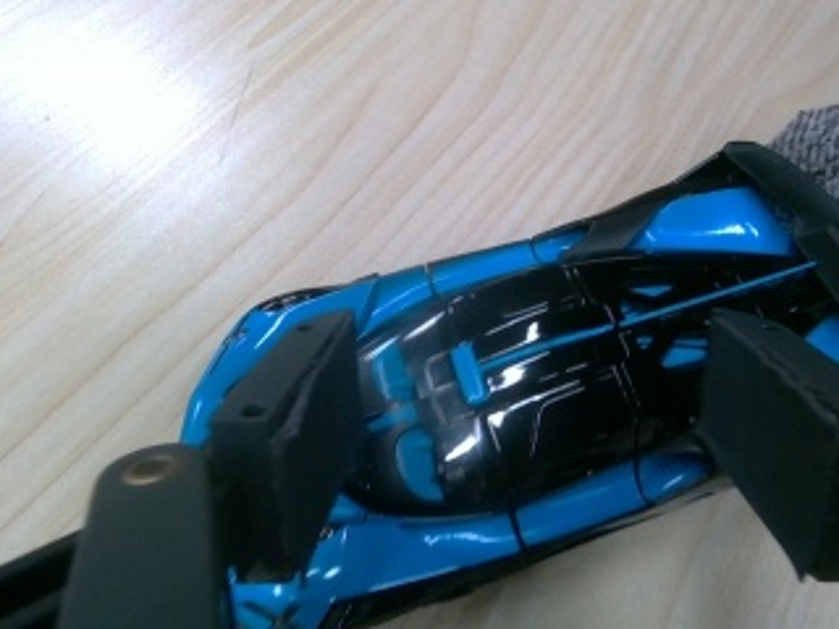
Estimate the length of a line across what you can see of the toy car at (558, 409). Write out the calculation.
True span ≈ 6.0 cm
Edges: (503, 246), (599, 532)
Span in pixels = √((599 - 503)² + (532 - 246)²) = 302 px
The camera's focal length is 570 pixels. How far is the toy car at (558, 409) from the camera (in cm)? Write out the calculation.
Depth = focal length × true span / span in pixels = 570 × 6.0 / 302 = 11.3 cm
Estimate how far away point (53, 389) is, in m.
0.138
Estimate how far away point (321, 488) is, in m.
0.077
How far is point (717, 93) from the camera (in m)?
0.185
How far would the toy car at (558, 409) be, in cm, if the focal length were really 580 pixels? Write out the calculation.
Depth = focal length × true span / span in pixels = 580 × 6.0 / 302 = 11.5 cm
